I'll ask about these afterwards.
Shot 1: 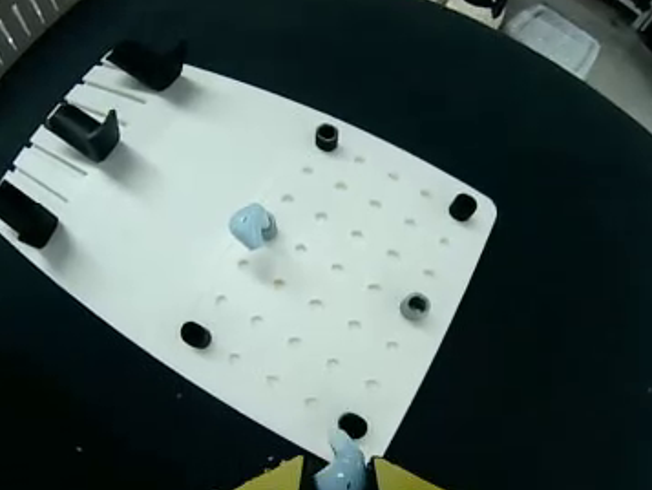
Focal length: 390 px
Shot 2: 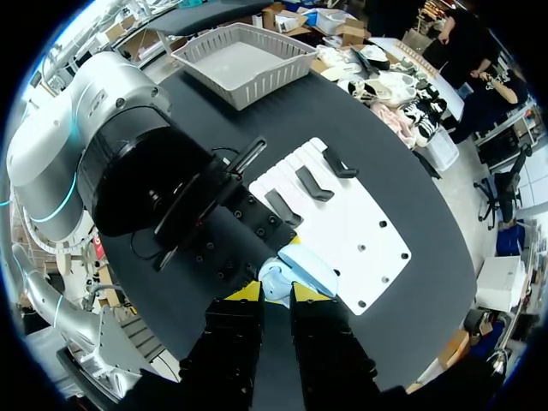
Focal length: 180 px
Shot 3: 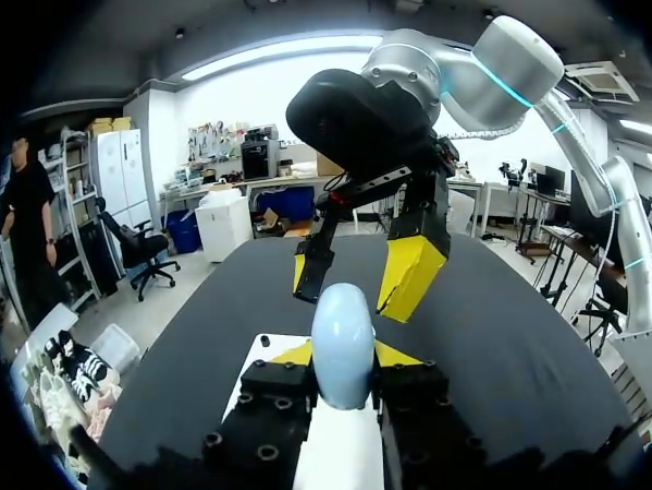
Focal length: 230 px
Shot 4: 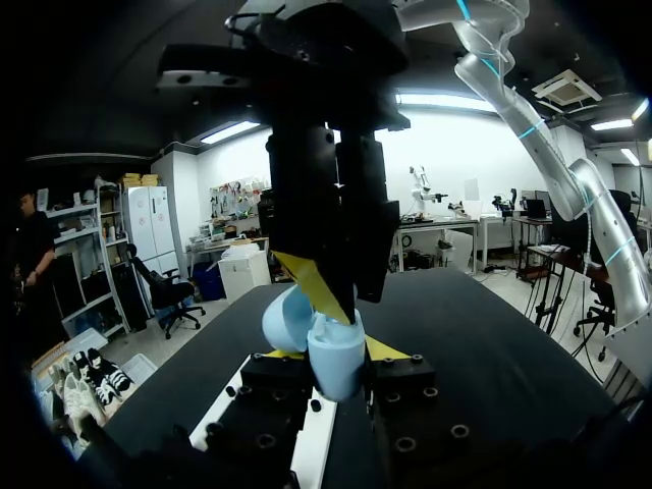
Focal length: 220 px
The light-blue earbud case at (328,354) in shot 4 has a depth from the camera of 78 mm.
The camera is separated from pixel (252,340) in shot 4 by 372 mm.
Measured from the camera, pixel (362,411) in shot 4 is 199 mm away.
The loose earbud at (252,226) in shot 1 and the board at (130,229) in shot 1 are 82 mm apart.
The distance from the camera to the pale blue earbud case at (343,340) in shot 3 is 71 mm.
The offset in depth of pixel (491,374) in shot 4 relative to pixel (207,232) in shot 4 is -2985 mm.
